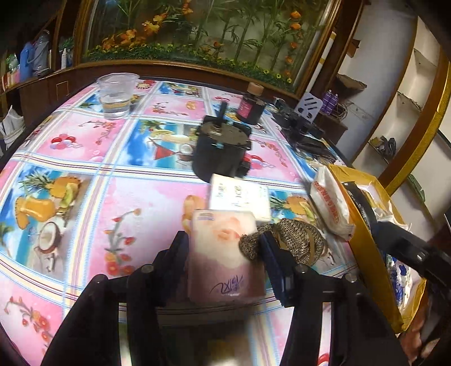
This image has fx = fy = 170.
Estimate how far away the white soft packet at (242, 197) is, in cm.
18.7
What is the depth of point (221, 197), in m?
0.172
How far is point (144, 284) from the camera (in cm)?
6.2
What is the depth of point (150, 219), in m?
0.153
